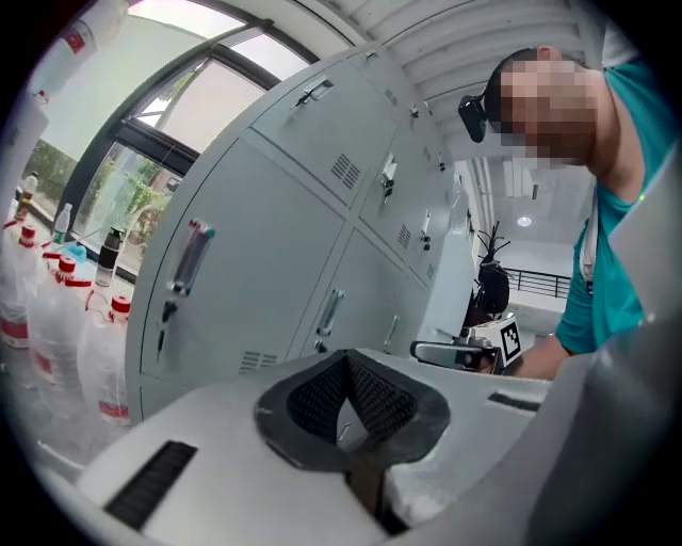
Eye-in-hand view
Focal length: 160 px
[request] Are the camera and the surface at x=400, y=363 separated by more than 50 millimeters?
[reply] yes
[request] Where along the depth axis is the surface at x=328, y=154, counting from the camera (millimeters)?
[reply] 303 millimeters
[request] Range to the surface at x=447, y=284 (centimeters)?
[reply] 75.4 centimeters
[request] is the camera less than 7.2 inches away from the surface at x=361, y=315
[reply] no
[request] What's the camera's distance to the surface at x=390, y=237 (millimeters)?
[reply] 463 millimeters
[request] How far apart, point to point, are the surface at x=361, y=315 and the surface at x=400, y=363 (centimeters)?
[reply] 34.1 centimeters
